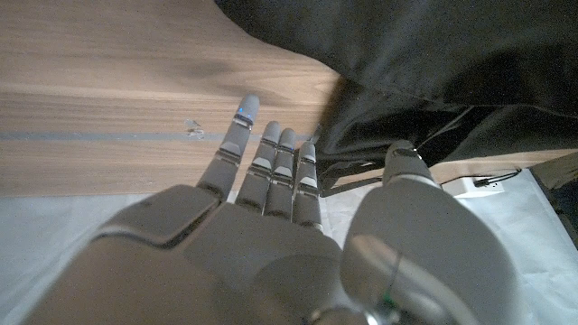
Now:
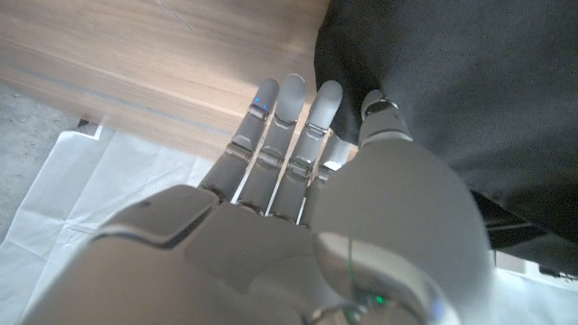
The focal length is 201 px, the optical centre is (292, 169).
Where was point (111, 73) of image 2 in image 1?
out of view
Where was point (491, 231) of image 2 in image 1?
[436, 144]
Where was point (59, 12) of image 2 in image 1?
out of view
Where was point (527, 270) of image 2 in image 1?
[467, 187]
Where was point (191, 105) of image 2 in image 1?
[88, 103]
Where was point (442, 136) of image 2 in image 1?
[371, 31]
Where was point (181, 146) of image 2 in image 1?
[102, 187]
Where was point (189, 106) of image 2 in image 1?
[85, 106]
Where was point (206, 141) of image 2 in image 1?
[130, 162]
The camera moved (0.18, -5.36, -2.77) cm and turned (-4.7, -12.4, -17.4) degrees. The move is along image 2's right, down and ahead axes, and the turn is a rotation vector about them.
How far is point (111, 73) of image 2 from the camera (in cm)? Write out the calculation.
Same point in image 1: out of view, so can't triangulate
Depth ≈ 23.8 cm
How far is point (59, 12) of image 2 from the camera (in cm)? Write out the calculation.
Same point in image 1: out of view, so can't triangulate
Depth ≈ 16.3 cm
